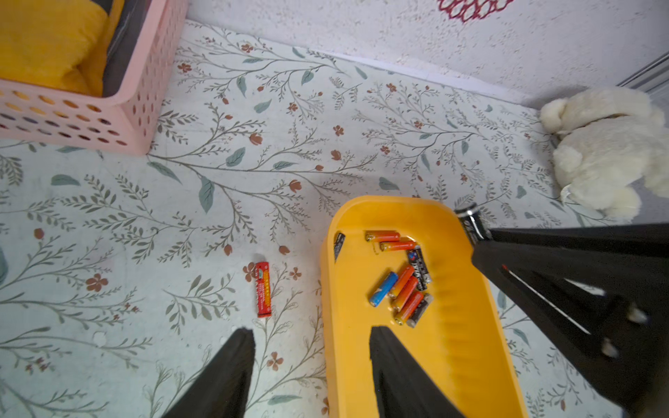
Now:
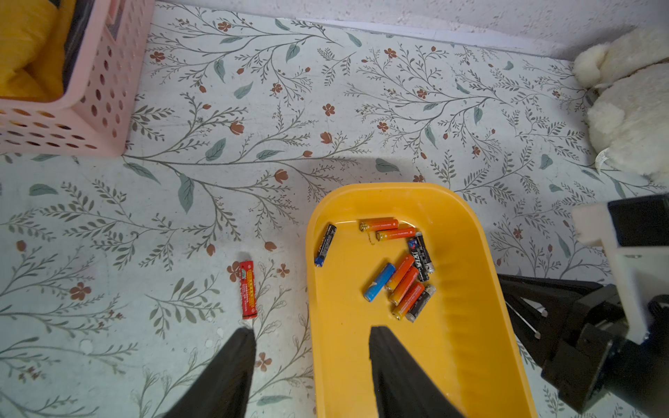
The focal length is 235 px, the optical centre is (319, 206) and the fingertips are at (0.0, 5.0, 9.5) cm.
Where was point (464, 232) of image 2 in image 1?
[459, 247]
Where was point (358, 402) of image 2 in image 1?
[364, 402]
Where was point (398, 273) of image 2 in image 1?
[400, 281]
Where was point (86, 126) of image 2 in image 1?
[126, 124]
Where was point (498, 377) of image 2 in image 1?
[492, 377]
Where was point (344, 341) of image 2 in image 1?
[351, 343]
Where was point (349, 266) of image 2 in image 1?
[356, 273]
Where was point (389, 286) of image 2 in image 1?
[392, 293]
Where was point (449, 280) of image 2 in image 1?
[445, 290]
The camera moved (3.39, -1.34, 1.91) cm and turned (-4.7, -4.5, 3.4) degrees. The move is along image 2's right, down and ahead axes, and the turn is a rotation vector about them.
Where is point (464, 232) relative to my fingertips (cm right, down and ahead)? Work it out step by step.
Match in image 1: (459, 247)
Lens distortion: small
Corrected for the turn = (459, 247) rotated by (4.7, 4.5, -3.4) degrees = (485, 220)
Shift in x = 485 − 464 = 21 px
Pixels from centre = 485 − 319 = 166 px
Depth = (focal length × move right − pixels from centre × move ahead) / shift = (235 × 3.39 − 166 × 1.91) / 21 = (796.65 − 317.06) / 21 = 479.59 / 21 = 22.8 cm
Right of the camera ≈ 14.2 cm
Down from the camera ≈ 2.3 cm
Offset = (right, down, depth) − fingertips = (14.2, 2.3, 22.8) − (0.0, 5.0, 9.5) = (14.2, -2.7, 13.3) cm
Would closing now pinch that exact spot? no
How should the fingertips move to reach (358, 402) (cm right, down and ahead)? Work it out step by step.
Match in image 1: (364, 402)
Lens distortion: small
Corrected for the turn = (364, 402) rotated by (4.7, 4.5, -3.4) degrees = (391, 371)
Shift in x = 391 − 358 = 33 px
Pixels from centre = 391 − 319 = 72 px
Depth = (focal length × move right − pixels from centre × move ahead) / shift = (235 × 3.39 − 72 × 1.91) / 33 = (796.65 − 137.52) / 33 = 659.13 / 33 = 20.0 cm
Right of the camera ≈ 3.4 cm
Down from the camera ≈ 15.7 cm
Offset = (right, down, depth) − fingertips = (3.4, 15.7, 20.0) − (0.0, 5.0, 9.5) = (3.4, 10.7, 10.5) cm
Would closing now pinch that exact spot? no
